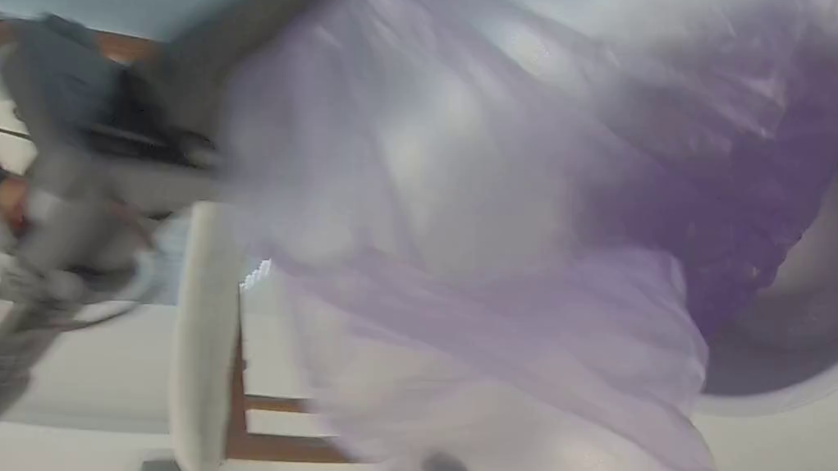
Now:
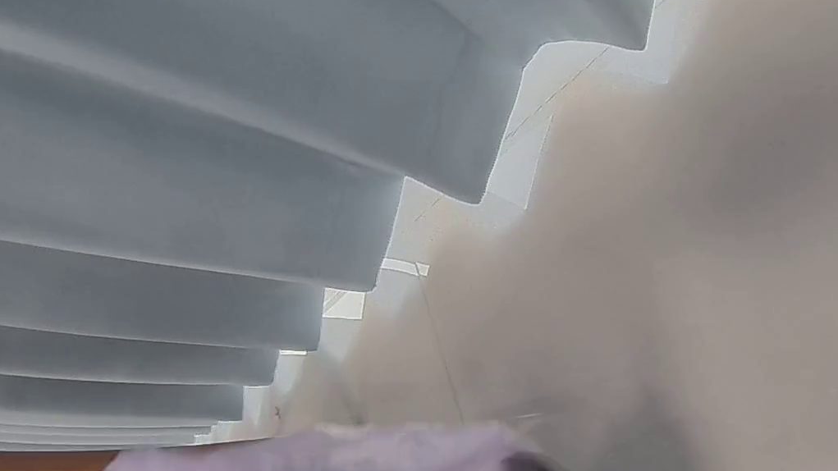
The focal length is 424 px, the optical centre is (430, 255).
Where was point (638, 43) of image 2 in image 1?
out of view
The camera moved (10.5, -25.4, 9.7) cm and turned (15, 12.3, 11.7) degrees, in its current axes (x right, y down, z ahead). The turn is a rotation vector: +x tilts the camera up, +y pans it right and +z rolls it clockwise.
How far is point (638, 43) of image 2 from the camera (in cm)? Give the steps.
Same point in image 1: out of view, so can't triangulate
Estimated depth: about 33.0 cm
